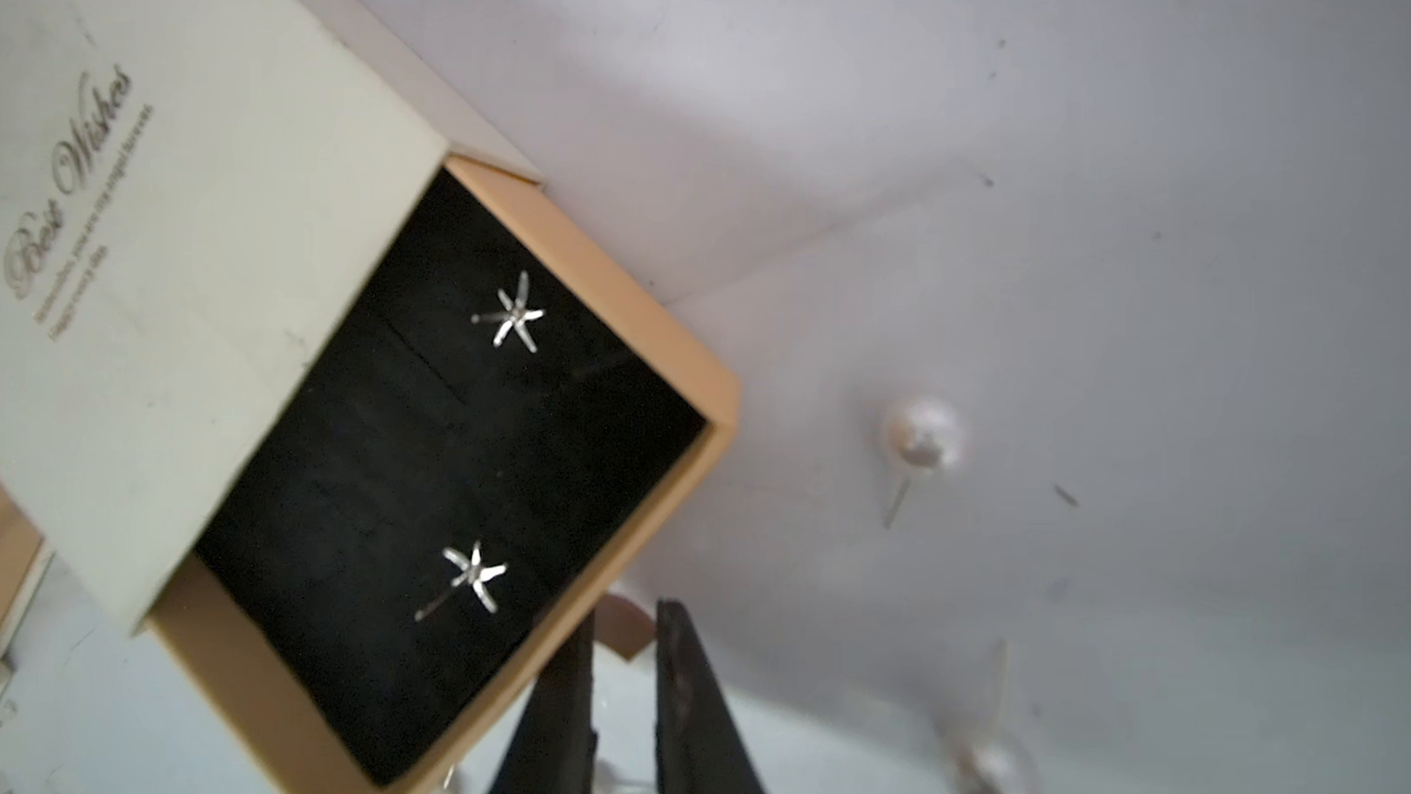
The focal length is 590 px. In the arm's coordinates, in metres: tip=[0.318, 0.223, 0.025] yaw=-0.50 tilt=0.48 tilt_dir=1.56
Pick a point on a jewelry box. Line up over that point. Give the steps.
Jewelry box: at (149, 172)
Going straight down, the gripper lands at: (639, 613)
Error right in the image ≈ -0.069 m
Error up in the image ≈ 0.070 m
Image right, in the arm's axes = (cos(yaw), sin(yaw)) = (cos(-0.50), sin(-0.50)) = (0.878, -0.479)
Image up, in the arm's axes = (-sin(yaw), cos(yaw)) = (0.479, 0.878)
Move = error right × image right + error up × image up = -0.069 × (0.878, -0.479) + 0.070 × (0.479, 0.878) = (-0.027, 0.095) m
New position = tip + move = (0.318, 0.223) + (-0.027, 0.095) = (0.291, 0.318) m
Distance to move = √((-0.027)² + 0.095²) = 0.099 m
Lined up before the move (within 0.02 m)? 0.099 ≥ 0.02, so no
